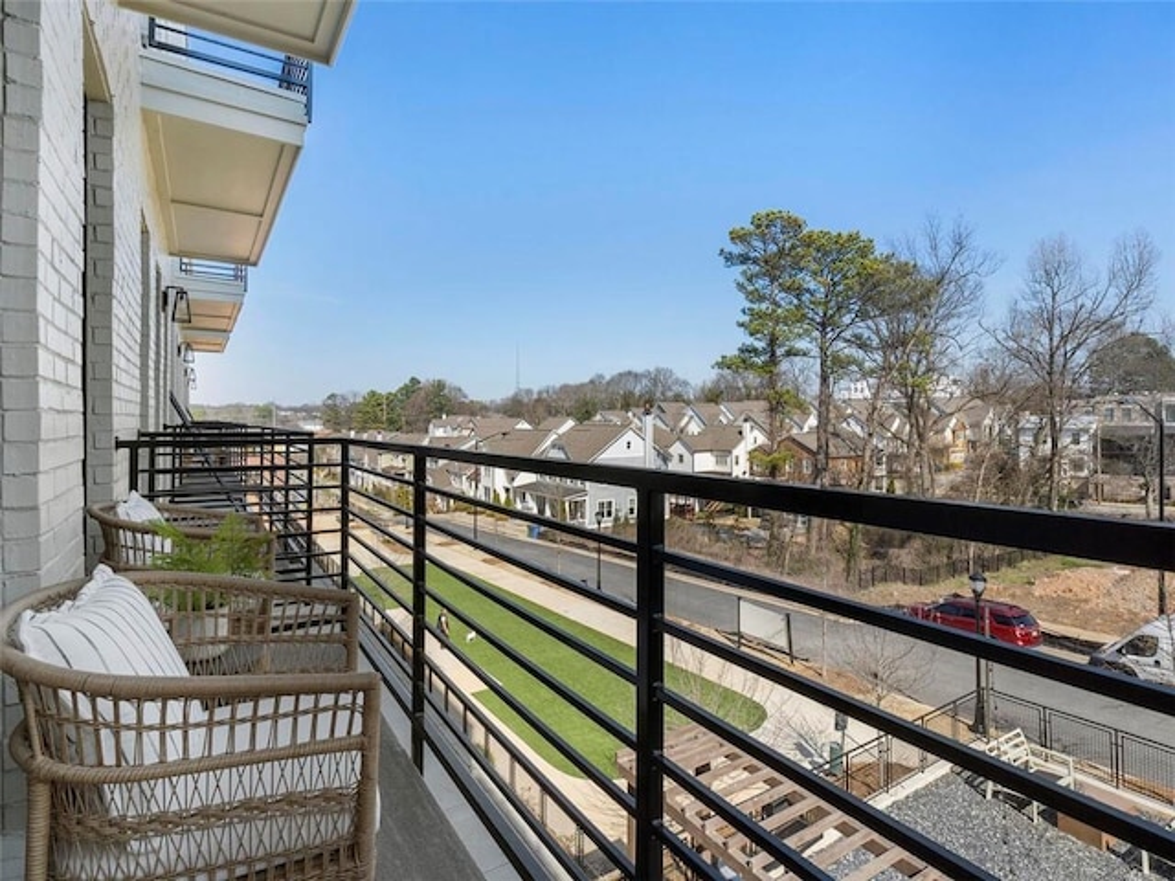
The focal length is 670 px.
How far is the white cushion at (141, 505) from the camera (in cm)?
222.2
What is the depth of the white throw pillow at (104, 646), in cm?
95.6
